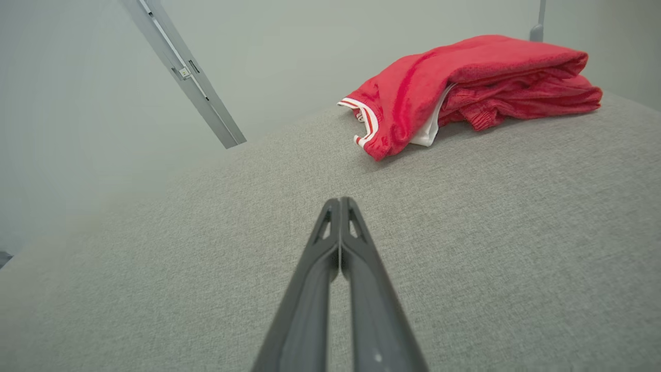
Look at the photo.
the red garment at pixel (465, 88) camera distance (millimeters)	233
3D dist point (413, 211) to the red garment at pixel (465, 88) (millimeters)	126
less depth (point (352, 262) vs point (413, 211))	point (352, 262)
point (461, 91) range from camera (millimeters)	231
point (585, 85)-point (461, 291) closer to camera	point (461, 291)
